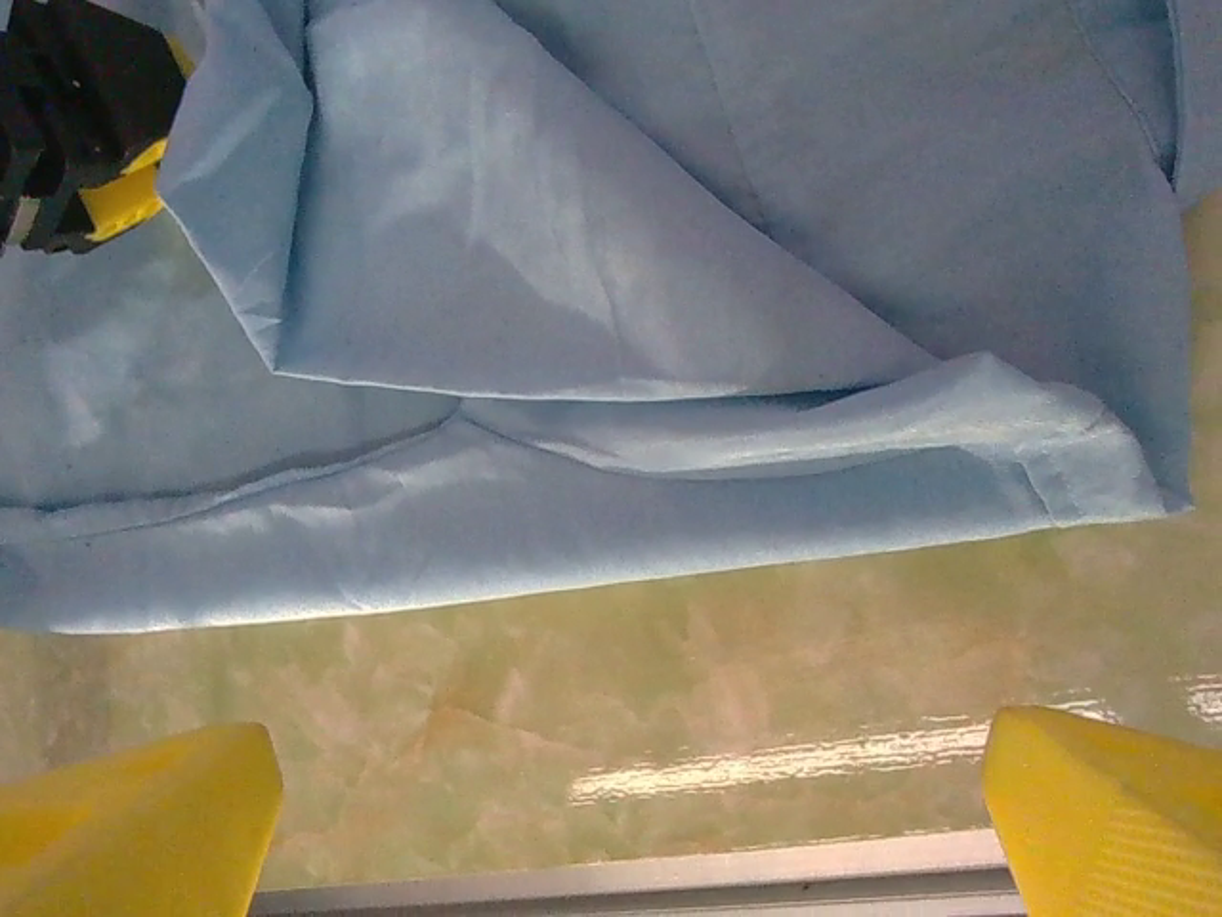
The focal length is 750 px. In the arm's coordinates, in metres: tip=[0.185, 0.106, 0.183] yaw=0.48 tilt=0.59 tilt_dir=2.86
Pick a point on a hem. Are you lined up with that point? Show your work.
Hem: at (573, 545)
Spot straight below the gripper: (844, 555)
Offset right in the picture ≈ -0.094 m
Offset up in the picture ≈ -0.001 m
Picture right, in the arm's axes = (cos(yaw), sin(yaw)) = (cos(0.48), sin(0.48)) = (0.887, 0.462)
Picture up, in the arm's axes = (-sin(yaw), cos(yaw)) = (-0.462, 0.887)
Move = offset right × picture right + offset up × picture up = -0.094 × (0.887, 0.462) + (-0.001) × (-0.462, 0.887) = (-0.083, -0.044) m
New position = tip + move = (0.185, 0.106) + (-0.083, -0.044) = (0.102, 0.062) m
Distance to move = √((-0.083)² + (-0.044)²) = 0.094 m
Lined up (within 0.02 m)? 0.094 ≥ 0.02, so no
